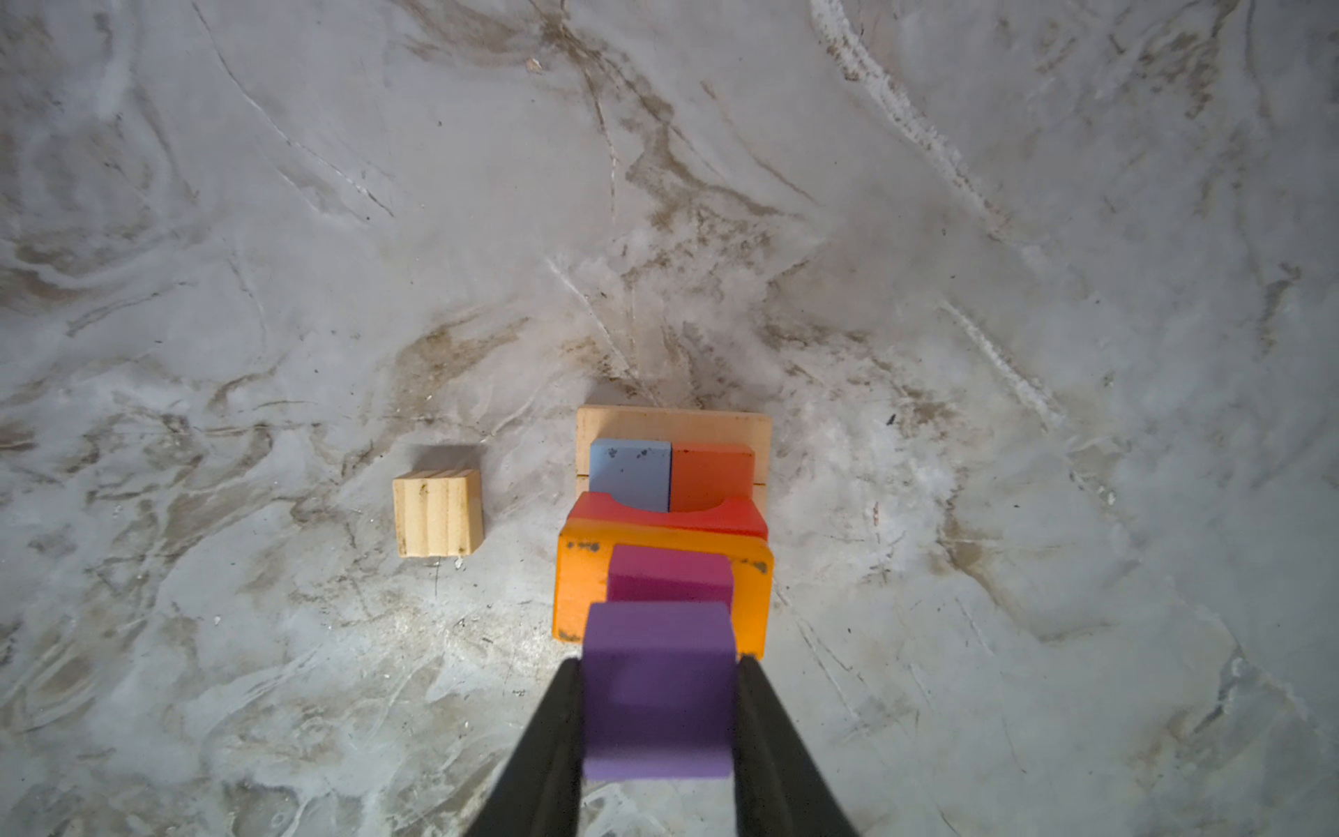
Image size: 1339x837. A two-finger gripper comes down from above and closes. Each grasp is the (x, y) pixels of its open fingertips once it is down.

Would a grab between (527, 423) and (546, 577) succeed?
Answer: No

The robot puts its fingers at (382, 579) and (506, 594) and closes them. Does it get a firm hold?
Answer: No

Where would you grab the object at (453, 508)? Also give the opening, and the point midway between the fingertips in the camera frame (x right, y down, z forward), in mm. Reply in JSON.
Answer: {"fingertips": [[383, 508], [508, 506]], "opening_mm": 52, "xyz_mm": [-89, 36, 195]}

